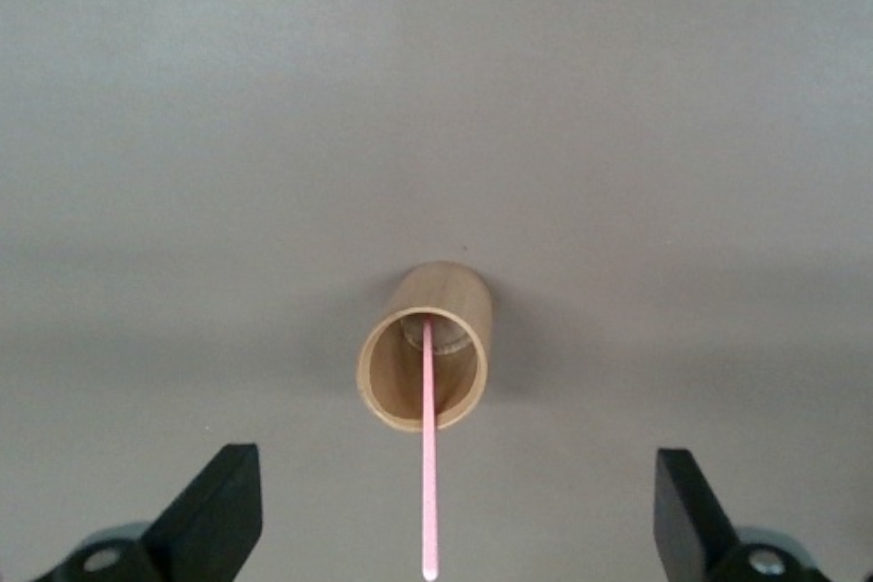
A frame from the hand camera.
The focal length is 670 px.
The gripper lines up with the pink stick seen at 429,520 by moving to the left.
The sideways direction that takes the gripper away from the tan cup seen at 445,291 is right.
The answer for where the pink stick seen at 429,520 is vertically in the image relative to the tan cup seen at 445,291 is down.
